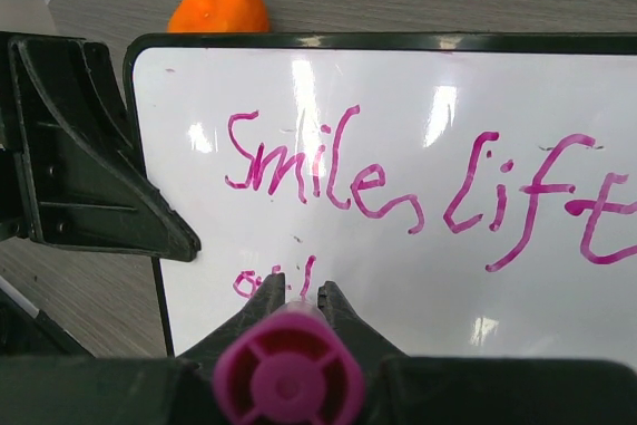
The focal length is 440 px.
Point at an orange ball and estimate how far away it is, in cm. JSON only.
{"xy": [224, 3], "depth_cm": 32.8}
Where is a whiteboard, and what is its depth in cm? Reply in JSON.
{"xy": [477, 193], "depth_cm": 14.8}
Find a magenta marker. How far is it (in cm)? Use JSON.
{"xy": [288, 383], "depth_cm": 5.2}
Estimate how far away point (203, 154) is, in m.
0.196
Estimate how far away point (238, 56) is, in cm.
17.1
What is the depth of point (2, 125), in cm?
19.5
